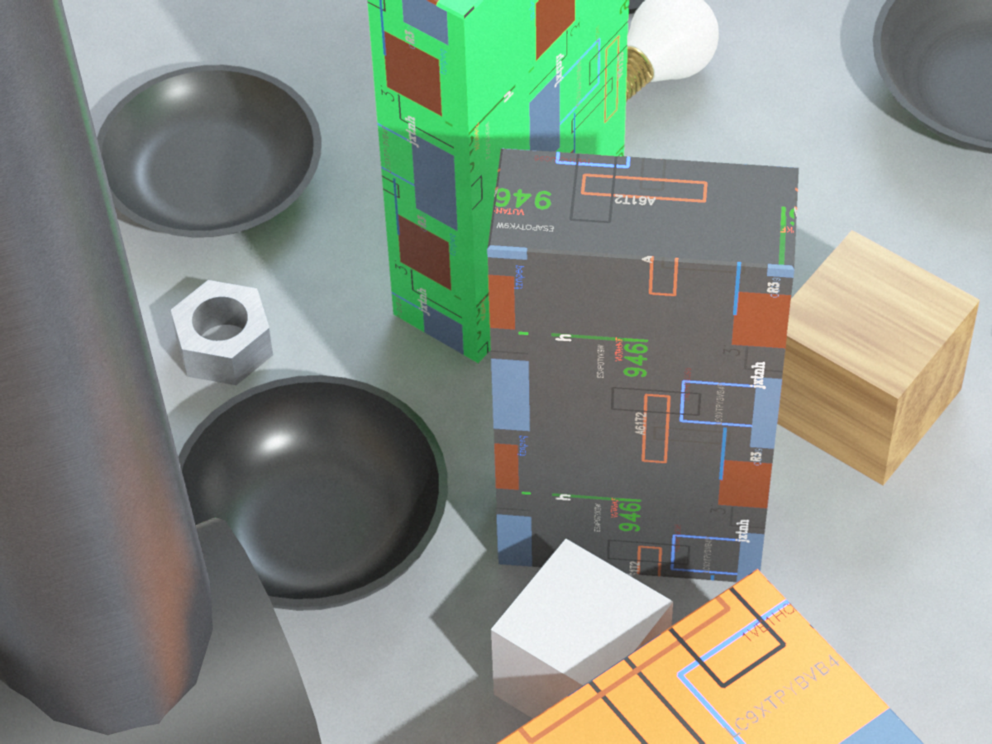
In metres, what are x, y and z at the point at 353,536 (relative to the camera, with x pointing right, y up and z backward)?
(-0.049, -0.057, -0.926)

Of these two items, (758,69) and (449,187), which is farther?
(758,69)

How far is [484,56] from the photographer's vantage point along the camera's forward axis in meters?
0.854

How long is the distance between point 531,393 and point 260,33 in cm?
29.4

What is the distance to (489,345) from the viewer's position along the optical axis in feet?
3.194

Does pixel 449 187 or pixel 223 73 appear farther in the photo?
pixel 223 73

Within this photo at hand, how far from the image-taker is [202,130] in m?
1.038

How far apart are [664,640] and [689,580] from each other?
0.283ft

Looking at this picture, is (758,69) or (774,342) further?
(758,69)

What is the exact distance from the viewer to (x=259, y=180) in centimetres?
102.2

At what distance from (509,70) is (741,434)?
142 millimetres

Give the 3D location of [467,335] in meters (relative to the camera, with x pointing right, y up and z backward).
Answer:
(-0.010, 0.013, -0.964)

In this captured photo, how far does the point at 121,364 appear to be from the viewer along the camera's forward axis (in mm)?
589

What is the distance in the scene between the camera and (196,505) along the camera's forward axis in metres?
0.921

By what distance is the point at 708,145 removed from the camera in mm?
1034

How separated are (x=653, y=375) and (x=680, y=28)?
0.798ft

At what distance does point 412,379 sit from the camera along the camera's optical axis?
97.0 cm
